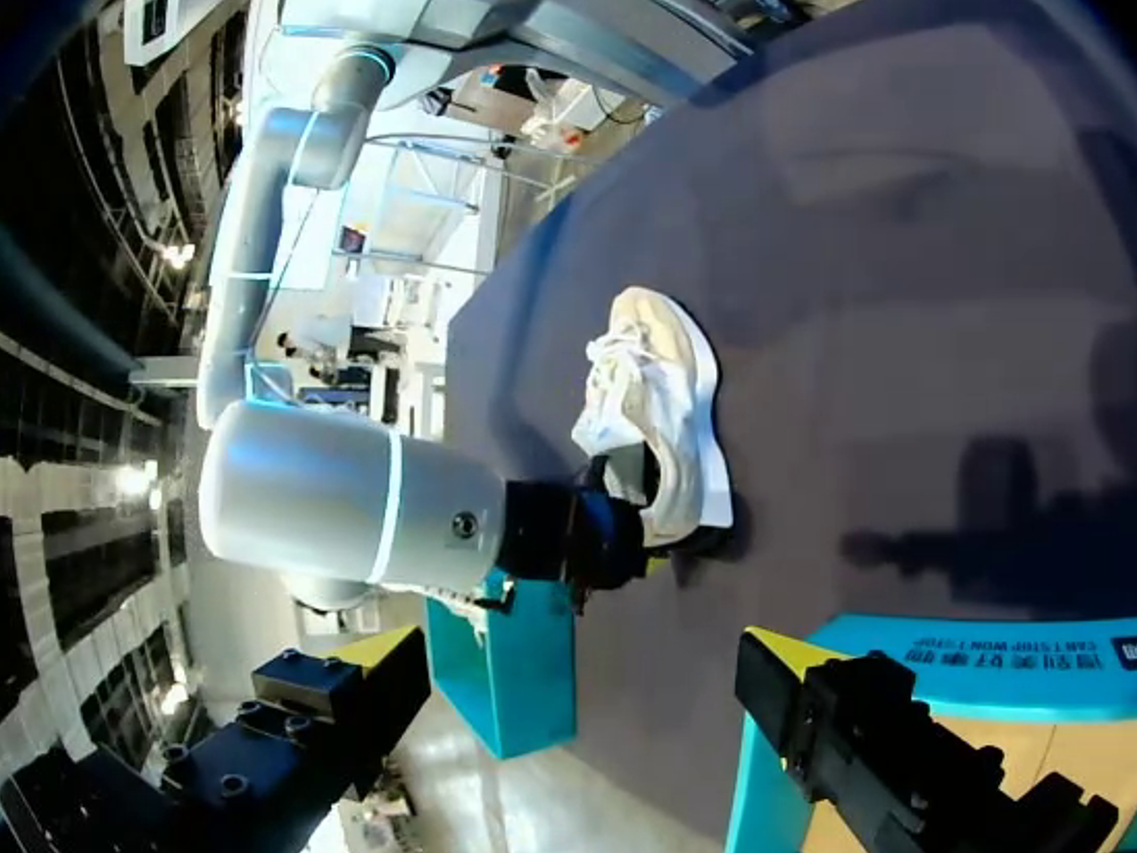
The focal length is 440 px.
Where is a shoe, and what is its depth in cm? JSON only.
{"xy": [651, 392], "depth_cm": 39.4}
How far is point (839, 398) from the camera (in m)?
0.32
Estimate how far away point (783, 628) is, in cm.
35.3
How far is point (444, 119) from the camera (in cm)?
269.5
